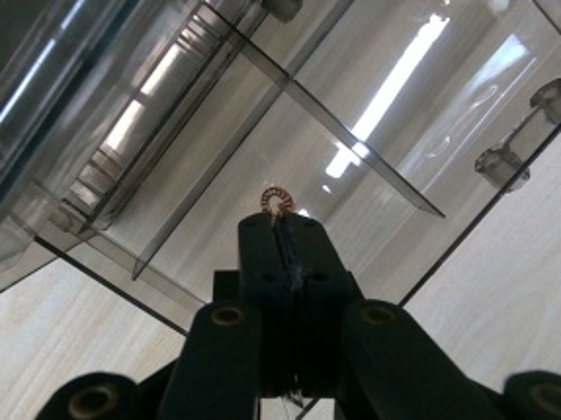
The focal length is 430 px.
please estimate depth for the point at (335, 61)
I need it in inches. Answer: Close to 6.5 in.
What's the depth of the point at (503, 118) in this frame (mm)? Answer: It's about 176 mm away.
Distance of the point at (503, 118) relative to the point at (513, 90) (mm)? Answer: 11 mm or so.
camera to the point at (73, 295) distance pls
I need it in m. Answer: I'd say 0.170 m.
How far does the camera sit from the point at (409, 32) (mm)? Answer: Its depth is about 167 mm.
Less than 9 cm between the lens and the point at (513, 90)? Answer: Nope
